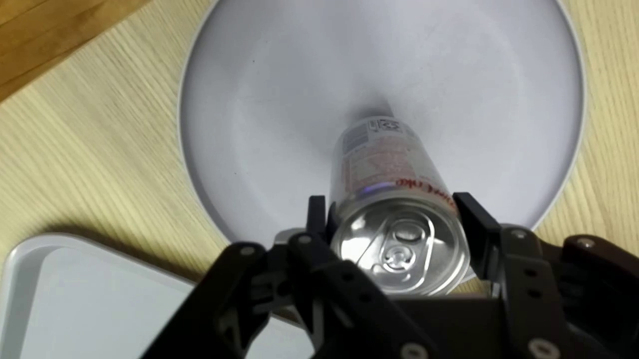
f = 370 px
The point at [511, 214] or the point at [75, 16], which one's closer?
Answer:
the point at [511, 214]
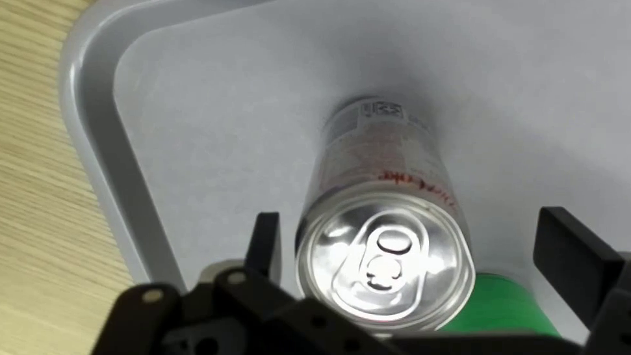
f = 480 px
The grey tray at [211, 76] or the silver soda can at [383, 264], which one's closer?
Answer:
the silver soda can
